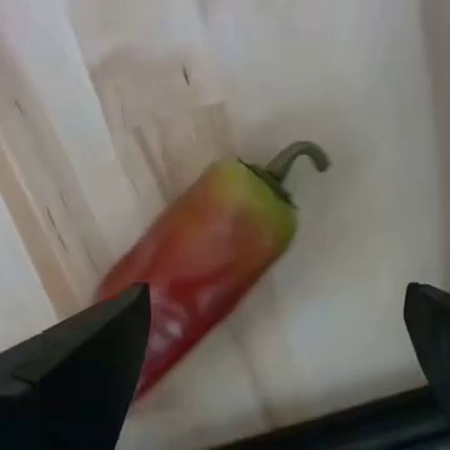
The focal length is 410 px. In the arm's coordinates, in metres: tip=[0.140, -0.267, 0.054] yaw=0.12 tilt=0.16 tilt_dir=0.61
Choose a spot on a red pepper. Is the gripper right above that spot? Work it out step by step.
Red pepper: pixel (203, 256)
Spot straight below the gripper: (264, 268)
Gap right in the image ≈ -0.020 m
Gap up in the image ≈ 0.004 m
Image right, in the arm's axes = (cos(yaw), sin(yaw)) = (cos(0.12), sin(0.12)) = (0.993, 0.120)
Image up, in the arm's axes = (-sin(yaw), cos(yaw)) = (-0.120, 0.993)
Move = gap right · image right + gap up · image up = -0.020 · (0.993, 0.120) + 0.004 · (-0.120, 0.993) = (-0.020, 0.002) m
Goal = tip + move = (0.140, -0.267) + (-0.020, 0.002) = (0.120, -0.265) m
Distance to move = √((-0.020)² + 0.002²) = 0.02010 m
Lined up (within 0.02 m)? 0.02010 ≥ 0.02, so no
